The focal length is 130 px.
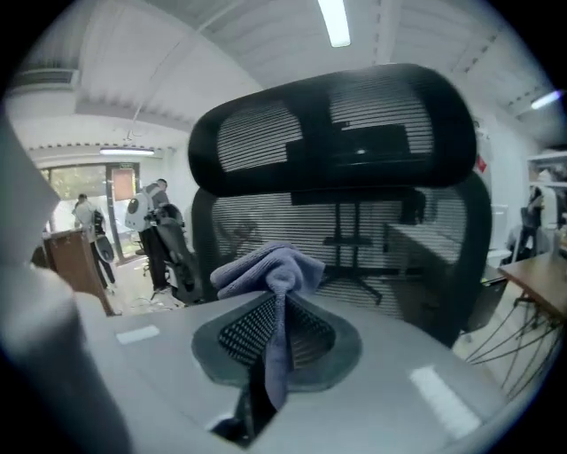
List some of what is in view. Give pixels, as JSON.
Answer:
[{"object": "headrest", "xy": [337, 125]}]

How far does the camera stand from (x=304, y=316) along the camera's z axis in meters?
0.08

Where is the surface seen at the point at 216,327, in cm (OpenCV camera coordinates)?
(-3.3, 5.2, 5.2)

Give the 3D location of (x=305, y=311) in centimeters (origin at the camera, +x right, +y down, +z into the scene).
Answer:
(1.4, 5.8, 7.7)

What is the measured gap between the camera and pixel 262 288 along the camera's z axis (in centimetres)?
10.0

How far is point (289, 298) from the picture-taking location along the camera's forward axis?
0.09m

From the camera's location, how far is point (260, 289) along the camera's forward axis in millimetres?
100

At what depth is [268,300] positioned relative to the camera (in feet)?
0.30

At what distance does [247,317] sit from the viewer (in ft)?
0.23

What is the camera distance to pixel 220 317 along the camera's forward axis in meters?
0.06

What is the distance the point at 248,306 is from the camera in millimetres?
77
